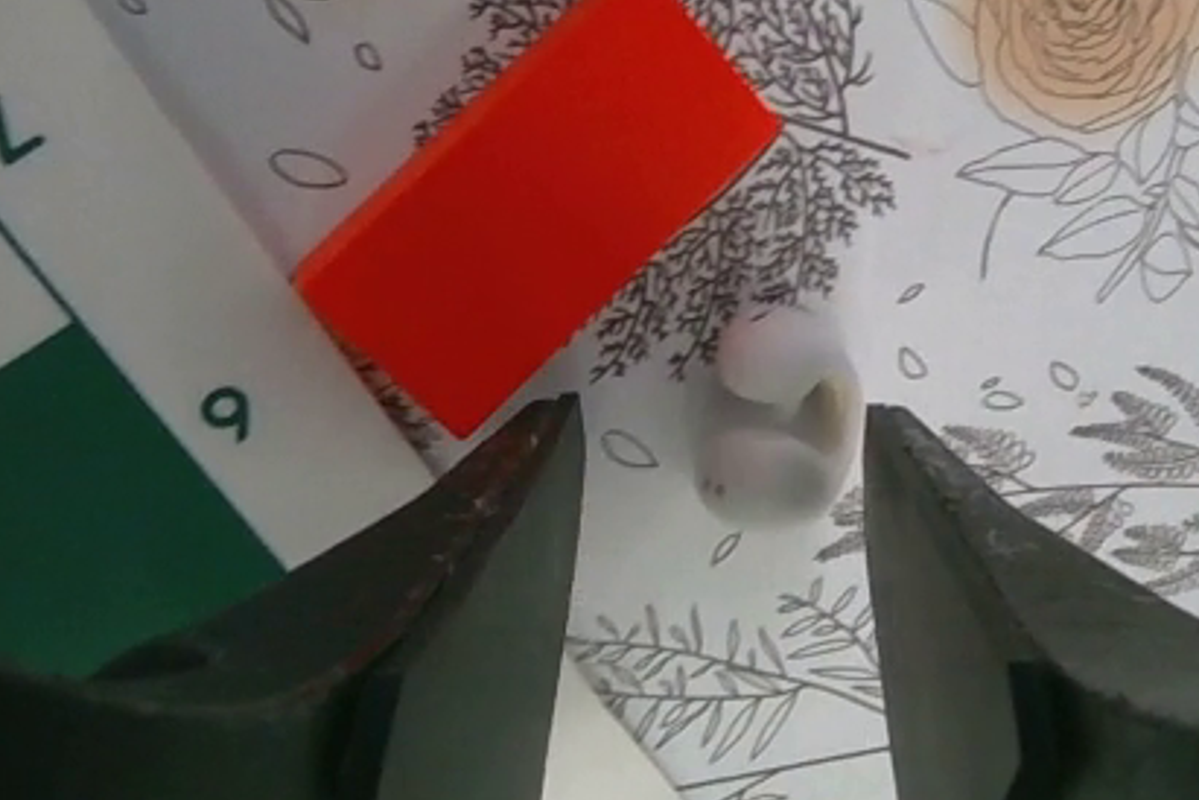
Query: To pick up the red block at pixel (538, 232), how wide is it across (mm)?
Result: Just about 26 mm.
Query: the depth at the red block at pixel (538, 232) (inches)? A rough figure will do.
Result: Close to 5 in.
